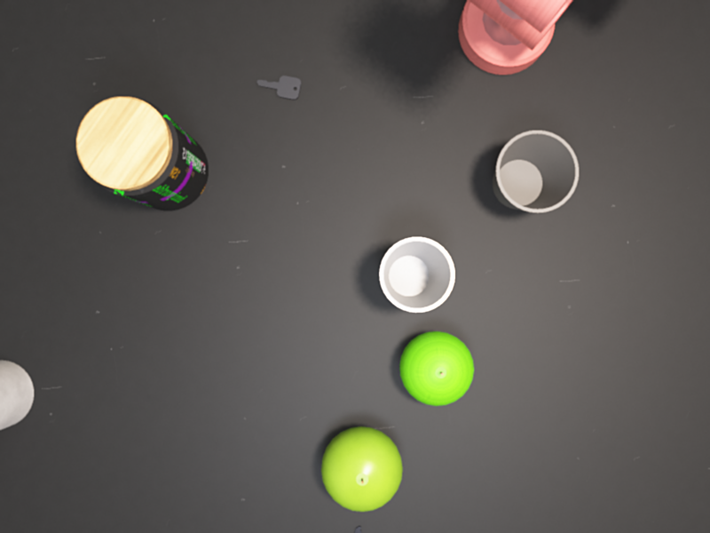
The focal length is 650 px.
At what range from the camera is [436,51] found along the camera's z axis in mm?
712

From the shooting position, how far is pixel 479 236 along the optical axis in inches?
27.80

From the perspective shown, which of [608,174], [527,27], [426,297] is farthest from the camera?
[608,174]

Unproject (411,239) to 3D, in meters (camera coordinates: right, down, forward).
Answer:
(0.053, -0.025, 0.610)

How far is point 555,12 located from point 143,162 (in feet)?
1.15

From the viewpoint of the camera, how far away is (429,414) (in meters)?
0.70

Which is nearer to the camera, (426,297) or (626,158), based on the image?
(426,297)

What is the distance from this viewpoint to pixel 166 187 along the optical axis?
1.970 feet

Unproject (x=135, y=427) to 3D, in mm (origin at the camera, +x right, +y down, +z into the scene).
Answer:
(-236, 173, 700)

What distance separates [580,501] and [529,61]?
469 millimetres

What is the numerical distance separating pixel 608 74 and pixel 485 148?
157 millimetres

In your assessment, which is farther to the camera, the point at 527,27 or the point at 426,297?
the point at 426,297

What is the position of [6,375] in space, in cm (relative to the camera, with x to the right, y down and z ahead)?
(-35.5, 11.1, 66.6)

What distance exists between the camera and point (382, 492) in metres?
0.63

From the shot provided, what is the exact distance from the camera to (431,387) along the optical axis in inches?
25.02

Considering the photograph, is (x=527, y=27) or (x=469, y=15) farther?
(x=469, y=15)

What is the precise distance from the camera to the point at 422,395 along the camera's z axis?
64.4 centimetres

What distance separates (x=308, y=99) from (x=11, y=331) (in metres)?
0.41

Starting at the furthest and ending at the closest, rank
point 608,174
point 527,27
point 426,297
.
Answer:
point 608,174 → point 426,297 → point 527,27

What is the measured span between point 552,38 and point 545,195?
0.18m

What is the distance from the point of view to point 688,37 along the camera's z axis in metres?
0.71

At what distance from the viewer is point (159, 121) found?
56.3 cm

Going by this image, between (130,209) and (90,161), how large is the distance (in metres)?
0.15
